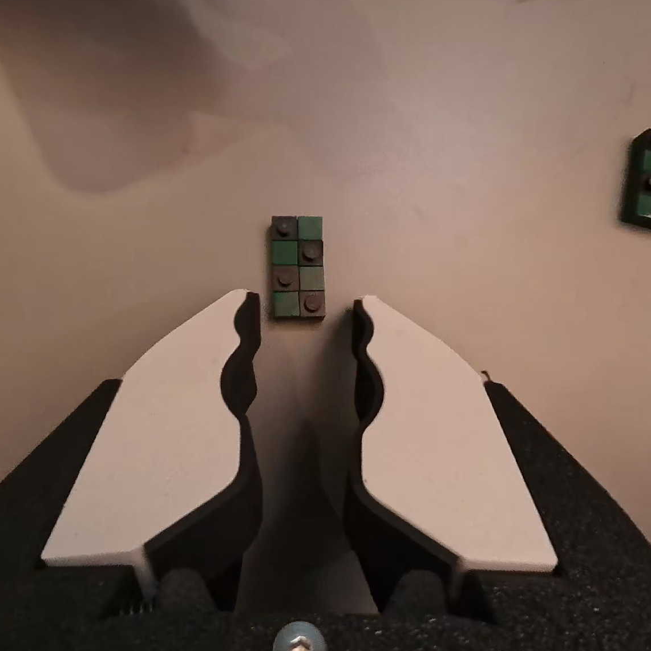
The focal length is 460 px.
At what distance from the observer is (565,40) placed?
0.173 m

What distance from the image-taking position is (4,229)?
0.460ft

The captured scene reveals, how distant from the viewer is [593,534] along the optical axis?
0.067 metres

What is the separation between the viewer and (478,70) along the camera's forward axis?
16.7cm

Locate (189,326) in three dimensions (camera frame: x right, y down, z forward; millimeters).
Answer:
(-33, 1, 108)

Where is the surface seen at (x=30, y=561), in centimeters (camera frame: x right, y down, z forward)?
(-4.0, 3.2, 5.9)

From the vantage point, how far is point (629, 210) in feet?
0.531

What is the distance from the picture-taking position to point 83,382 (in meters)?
0.136

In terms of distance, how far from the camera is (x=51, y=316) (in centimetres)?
13.8

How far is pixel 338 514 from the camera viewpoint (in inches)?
5.48

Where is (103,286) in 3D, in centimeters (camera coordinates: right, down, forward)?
(-7.0, -1.2, 14.1)

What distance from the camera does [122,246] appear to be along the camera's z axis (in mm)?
144
